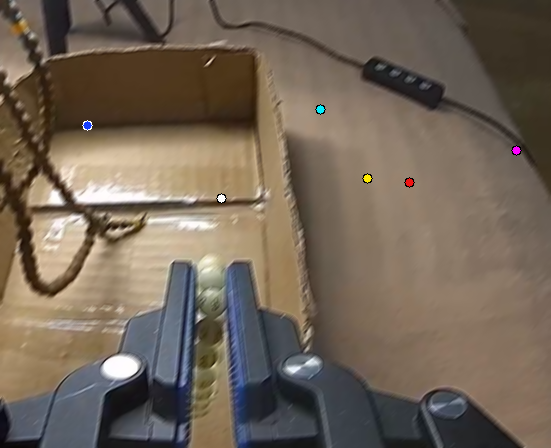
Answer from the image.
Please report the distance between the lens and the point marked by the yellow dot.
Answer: approx. 30.4 cm
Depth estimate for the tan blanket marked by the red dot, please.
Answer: approx. 30.3 cm
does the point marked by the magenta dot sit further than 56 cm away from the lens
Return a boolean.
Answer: false
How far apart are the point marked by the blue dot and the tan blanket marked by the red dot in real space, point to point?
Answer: approx. 23.4 cm
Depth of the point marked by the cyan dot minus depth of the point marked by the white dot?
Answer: approx. 6.0 cm
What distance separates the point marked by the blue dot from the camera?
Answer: approx. 32.1 cm
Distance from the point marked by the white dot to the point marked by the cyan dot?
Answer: approx. 11.5 cm
